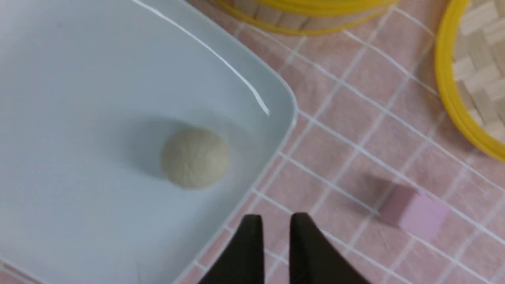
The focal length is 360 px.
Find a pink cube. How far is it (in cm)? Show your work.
Location: (411, 210)
Endpoints: (405, 230), (422, 193)
Size in the image = sqrt((422 - 405)**2 + (230 - 193)**2) = 41 px
Actual size ~ 3.2 cm
Distance = focal length * actual size / size in the image = 360 * 3.2 / 41 = 28.1 cm
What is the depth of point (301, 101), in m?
0.302
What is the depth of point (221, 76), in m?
0.286
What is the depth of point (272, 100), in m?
0.283
